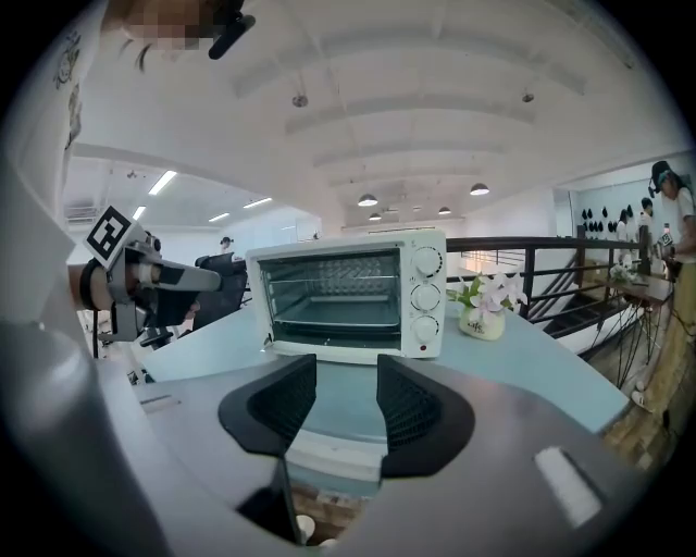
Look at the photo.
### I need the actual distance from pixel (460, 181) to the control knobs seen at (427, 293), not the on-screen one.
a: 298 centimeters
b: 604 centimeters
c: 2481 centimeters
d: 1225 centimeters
b

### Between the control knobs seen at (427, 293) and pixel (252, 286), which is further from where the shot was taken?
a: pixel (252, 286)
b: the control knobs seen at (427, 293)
a

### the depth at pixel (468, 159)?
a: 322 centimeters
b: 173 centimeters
a

